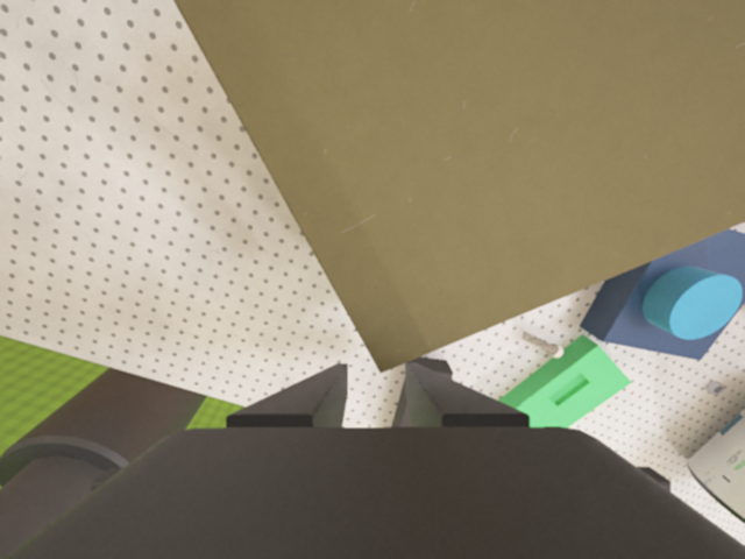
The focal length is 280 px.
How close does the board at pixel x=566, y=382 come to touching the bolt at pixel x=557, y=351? Approximately 0.6 centimeters.
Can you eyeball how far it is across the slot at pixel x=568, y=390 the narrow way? Approximately 1.4 centimeters.
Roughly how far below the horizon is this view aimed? Approximately 69 degrees.
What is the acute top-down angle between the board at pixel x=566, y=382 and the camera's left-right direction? Approximately 47 degrees.
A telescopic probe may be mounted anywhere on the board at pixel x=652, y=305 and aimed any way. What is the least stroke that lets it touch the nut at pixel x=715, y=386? Approximately 6.3 centimeters.
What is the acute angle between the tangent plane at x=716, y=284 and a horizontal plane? Approximately 0 degrees.
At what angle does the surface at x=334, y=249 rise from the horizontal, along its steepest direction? Approximately 0 degrees.
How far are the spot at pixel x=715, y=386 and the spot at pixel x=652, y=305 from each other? Approximately 14.3 centimeters.
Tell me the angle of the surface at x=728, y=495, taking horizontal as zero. Approximately 85 degrees.
